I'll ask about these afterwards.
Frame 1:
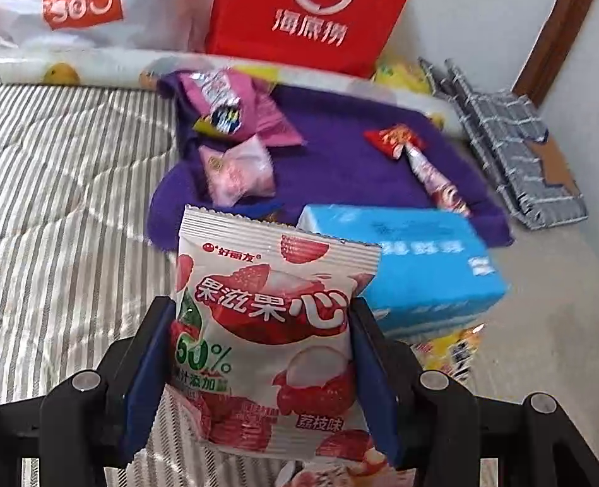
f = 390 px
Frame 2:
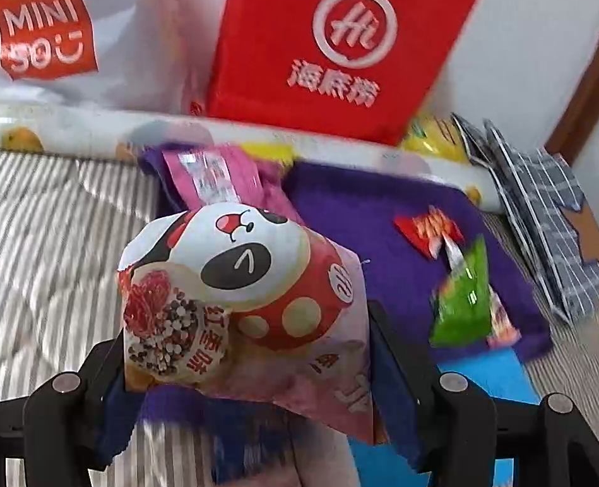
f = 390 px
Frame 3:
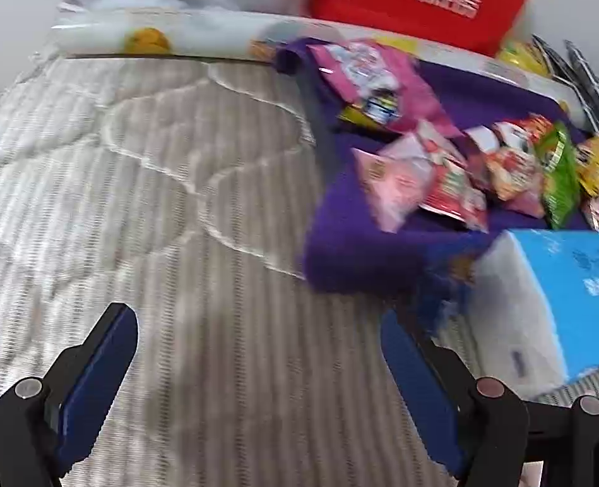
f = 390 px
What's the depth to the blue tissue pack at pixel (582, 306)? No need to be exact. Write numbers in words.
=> sixteen centimetres
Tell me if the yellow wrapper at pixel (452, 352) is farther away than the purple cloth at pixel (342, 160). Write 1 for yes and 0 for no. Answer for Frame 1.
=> 0
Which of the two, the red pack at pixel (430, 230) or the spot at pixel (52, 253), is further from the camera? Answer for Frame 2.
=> the red pack at pixel (430, 230)
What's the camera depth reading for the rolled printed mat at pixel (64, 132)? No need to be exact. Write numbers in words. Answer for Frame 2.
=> twenty-seven centimetres
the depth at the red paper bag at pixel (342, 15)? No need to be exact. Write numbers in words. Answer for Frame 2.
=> thirty-one centimetres
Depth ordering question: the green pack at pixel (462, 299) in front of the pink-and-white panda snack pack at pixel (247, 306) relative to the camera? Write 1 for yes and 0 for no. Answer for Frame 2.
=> 0
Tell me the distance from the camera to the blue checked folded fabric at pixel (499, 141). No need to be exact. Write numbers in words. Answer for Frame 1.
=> forty-eight centimetres
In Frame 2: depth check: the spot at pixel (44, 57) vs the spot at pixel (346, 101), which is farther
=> the spot at pixel (346, 101)
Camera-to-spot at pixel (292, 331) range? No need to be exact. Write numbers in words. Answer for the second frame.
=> eight centimetres
